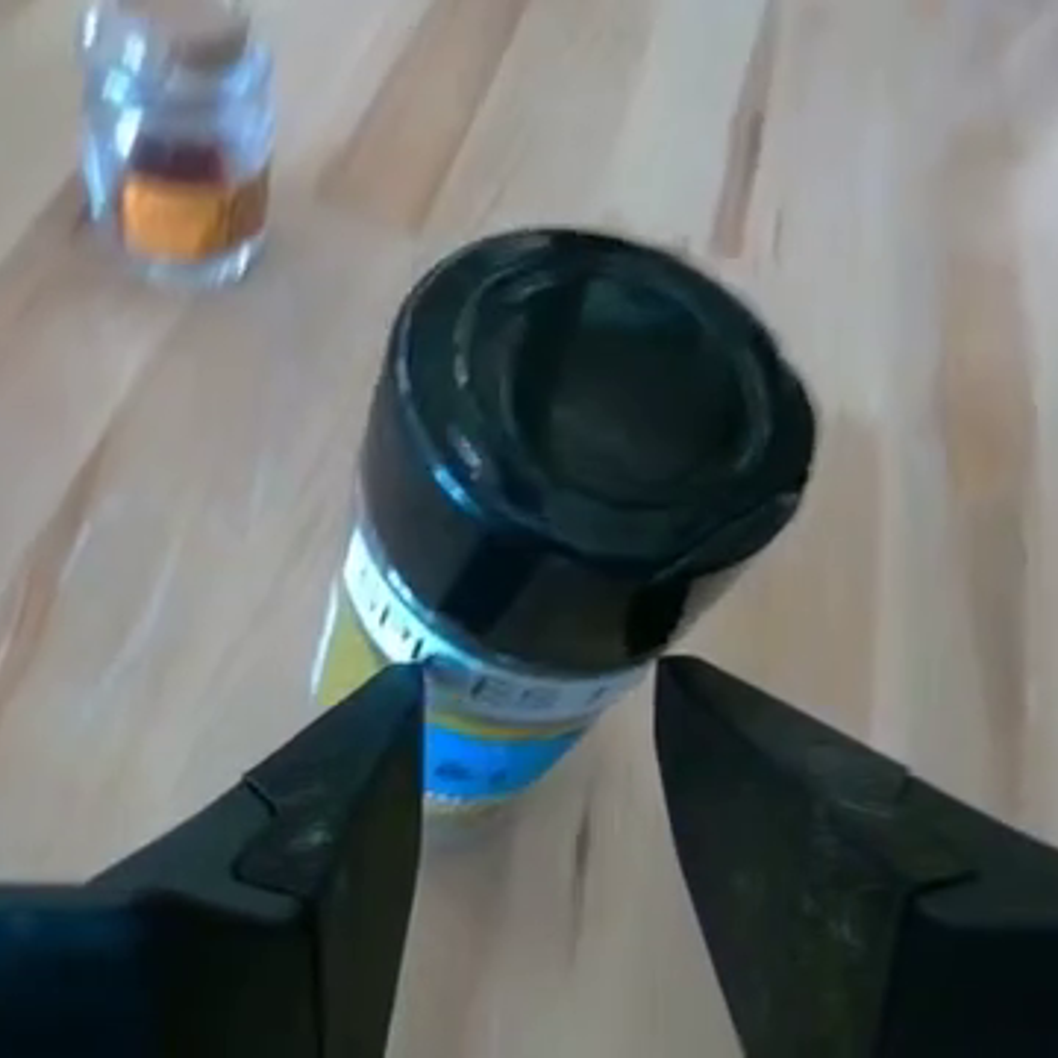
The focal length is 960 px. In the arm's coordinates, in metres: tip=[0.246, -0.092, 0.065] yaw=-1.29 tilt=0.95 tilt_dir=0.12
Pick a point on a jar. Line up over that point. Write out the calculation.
Jar: pixel (568, 468)
Going straight down, the gripper lands at: (529, 701)
Offset right in the image: about -0.005 m (as if seen from straight overhead; perspective puts the point's pixel right of the landing spot)
Offset up in the image: about 0.010 m
Image right, in the arm's axes = (cos(yaw), sin(yaw)) = (cos(-1.29), sin(-1.29)) = (0.277, -0.961)
Image up, in the arm's axes = (-sin(yaw), cos(yaw)) = (0.961, 0.277)
Move = offset right * image right + offset up * image up = -0.005 * (0.277, -0.961) + 0.010 * (0.961, 0.277) = (0.008, 0.008) m
Goal = tip + move = (0.246, -0.092) + (0.008, 0.008) = (0.254, -0.084) m
Distance to move = sqrt(0.008^2 + 0.008^2) = 0.011 m
Lined up before the move (within 0.02 m)? 0.011 < 0.02, so yes
